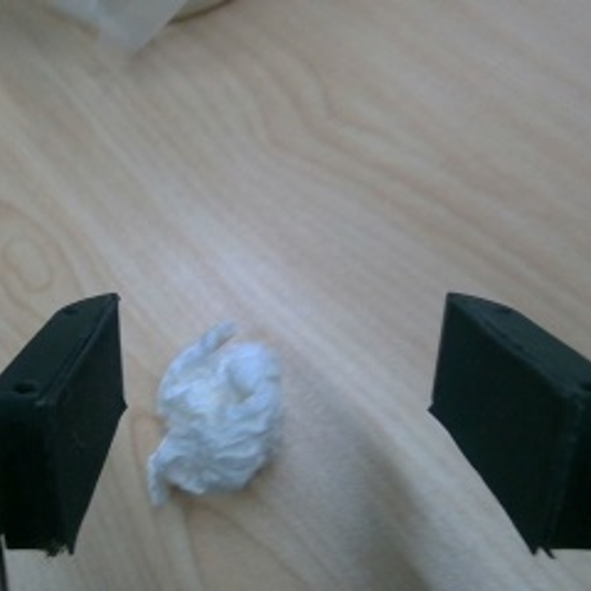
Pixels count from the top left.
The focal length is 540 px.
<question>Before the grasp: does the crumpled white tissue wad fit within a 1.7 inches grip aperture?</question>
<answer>yep</answer>
